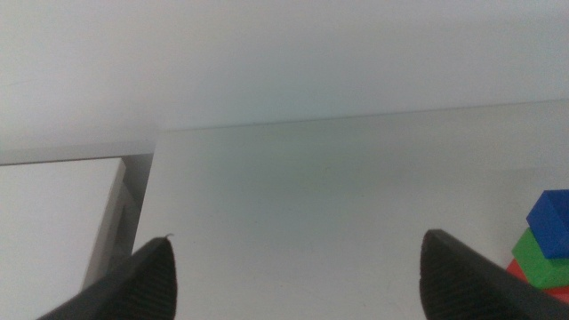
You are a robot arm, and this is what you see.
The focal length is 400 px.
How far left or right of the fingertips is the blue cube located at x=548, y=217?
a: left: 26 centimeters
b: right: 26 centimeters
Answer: b
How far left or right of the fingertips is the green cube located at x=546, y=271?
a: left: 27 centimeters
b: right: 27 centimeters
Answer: b
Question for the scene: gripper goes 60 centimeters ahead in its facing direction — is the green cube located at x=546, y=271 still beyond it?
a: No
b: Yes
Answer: a
